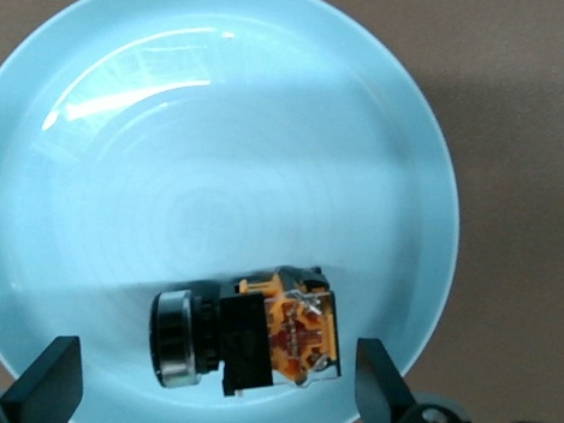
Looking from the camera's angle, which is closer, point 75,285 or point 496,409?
point 75,285

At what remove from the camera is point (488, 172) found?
190mm

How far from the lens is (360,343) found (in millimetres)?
151

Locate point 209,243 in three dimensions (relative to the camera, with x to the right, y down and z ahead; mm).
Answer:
(-29, 12, 184)

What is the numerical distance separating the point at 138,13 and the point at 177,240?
3.36 inches

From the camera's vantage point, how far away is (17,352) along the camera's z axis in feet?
0.574

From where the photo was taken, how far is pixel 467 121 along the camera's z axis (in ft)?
0.607

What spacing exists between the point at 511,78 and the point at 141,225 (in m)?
0.154

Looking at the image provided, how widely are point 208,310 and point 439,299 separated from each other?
85mm

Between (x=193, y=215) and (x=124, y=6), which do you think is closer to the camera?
(x=124, y=6)

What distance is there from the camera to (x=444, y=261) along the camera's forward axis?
0.583ft

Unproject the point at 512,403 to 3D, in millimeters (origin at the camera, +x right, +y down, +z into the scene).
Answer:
(99, 83, 212)

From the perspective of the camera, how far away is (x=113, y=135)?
17.1 cm

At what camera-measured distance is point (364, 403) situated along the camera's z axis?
14.4 centimetres

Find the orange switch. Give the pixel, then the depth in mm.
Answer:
[250,333], 167 mm

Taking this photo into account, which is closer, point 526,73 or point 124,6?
point 124,6

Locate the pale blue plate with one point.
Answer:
(161,111)

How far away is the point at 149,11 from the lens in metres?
0.157

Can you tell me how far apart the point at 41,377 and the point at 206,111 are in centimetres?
10.3
